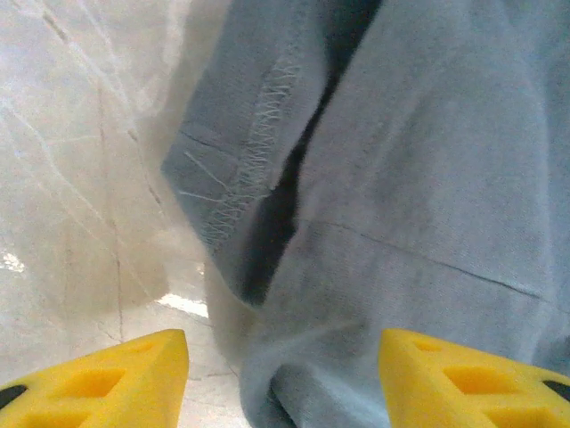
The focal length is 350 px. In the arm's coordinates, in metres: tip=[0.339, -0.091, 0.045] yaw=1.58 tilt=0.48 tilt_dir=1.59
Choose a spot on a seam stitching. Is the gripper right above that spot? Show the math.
Seam stitching: pixel (258, 134)
Where the gripper would land: (262, 318)
Error right in the image ≈ 0.002 m
Error up in the image ≈ 0.053 m
Image right, in the arm's axes = (cos(yaw), sin(yaw)) = (cos(1.58), sin(1.58)) = (-0.009, 1.000)
Image up, in the arm's axes = (-sin(yaw), cos(yaw)) = (-1.000, -0.009)
Move = error right × image right + error up × image up = 0.002 × (-0.009, 1.000) + 0.053 × (-1.000, -0.009) = (-0.053, 0.002) m
Goal = tip + move = (0.339, -0.091) + (-0.053, 0.002) = (0.286, -0.089) m
Distance to move = √((-0.053)² + 0.002²) = 0.053 m
Lined up (within 0.02 m)? 0.053 ≥ 0.02, so no
